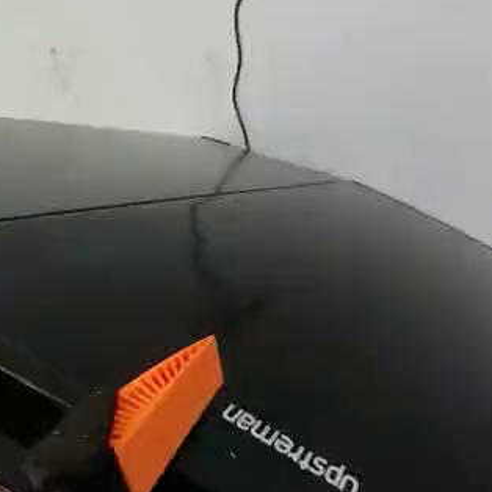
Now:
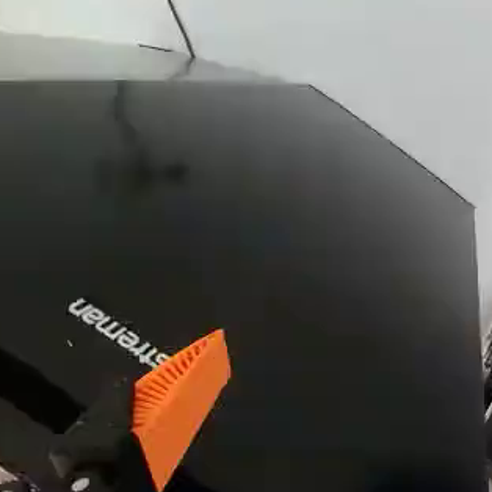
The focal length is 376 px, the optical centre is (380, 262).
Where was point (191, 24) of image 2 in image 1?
[251, 122]
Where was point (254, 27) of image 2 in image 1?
[309, 131]
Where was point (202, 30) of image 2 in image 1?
[261, 130]
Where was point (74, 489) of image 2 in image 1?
on the gripper
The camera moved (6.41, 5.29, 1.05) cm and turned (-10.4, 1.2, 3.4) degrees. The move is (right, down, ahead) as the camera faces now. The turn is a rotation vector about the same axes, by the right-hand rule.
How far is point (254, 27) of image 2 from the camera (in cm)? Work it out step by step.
Match in image 1: (309, 131)
Lens distortion: small
Corrected for the turn = (309, 131) rotated by (10.4, -1.2, -3.4) degrees = (284, 53)
Shift in x = 284 - 254 = 30 px
Pixels from centre = 284 - 380 = -96 px
Depth = (focal length * move right - pixels from centre * move ahead) / shift = (376 * 6.41 - (-96) * 1.05) / 30 = (2410.16 - (-100.8)) / 30 = 2510.96 / 30 = 83.7 cm
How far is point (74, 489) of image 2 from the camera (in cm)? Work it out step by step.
Match in image 1: it moves with the camera, so can't triangulate
Depth: about 9.9 cm
